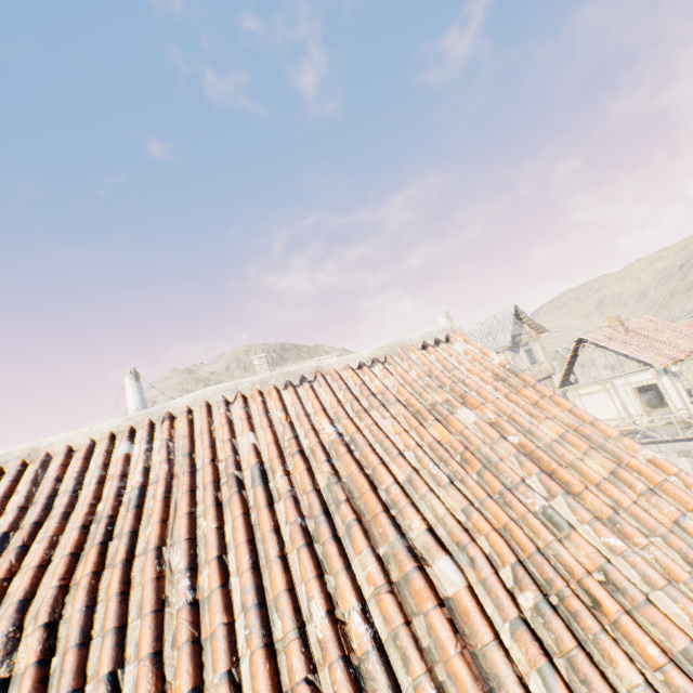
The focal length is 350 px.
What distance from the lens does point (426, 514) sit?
2547 millimetres

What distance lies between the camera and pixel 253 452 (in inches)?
123

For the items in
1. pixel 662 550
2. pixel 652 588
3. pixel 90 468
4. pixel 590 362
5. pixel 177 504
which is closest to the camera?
pixel 652 588

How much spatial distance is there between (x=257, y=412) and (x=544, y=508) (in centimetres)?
267

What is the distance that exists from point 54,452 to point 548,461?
4.53 m

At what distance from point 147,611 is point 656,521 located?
3.31m

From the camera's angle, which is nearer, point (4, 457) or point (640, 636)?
point (640, 636)

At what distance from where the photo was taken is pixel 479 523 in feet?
7.89

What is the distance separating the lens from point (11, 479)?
310 centimetres

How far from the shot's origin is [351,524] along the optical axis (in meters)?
2.46

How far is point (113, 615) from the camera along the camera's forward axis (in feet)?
6.81

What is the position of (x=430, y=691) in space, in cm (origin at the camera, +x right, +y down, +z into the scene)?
(41, 167, 168)

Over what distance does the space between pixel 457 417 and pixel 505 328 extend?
25.4 meters

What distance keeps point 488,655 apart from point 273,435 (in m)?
2.21

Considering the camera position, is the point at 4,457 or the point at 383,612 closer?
the point at 383,612

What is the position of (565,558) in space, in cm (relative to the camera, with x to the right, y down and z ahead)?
(137, 132, 216)

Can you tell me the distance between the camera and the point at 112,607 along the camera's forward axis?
2111 millimetres

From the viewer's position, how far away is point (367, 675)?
71.0 inches

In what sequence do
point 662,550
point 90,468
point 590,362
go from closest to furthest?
1. point 662,550
2. point 90,468
3. point 590,362

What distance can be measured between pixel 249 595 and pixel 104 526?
1.32m

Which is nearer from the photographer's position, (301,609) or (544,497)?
(301,609)

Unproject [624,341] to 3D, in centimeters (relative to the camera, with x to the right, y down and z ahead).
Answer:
(1586, -28, 1978)

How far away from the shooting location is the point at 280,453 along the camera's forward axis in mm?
3127
